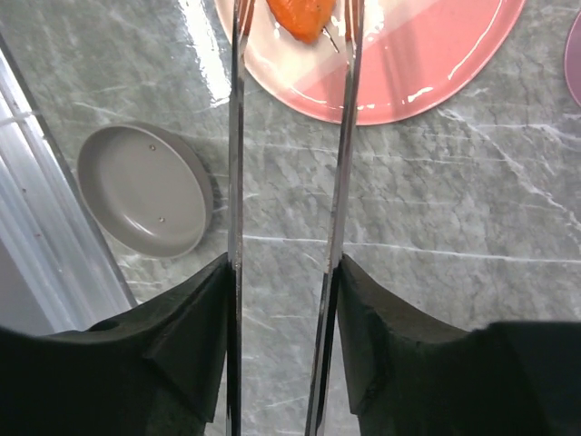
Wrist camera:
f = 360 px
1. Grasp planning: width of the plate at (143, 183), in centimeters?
Close to 11.1 cm.
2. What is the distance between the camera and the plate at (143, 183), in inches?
11.6 in from the camera.
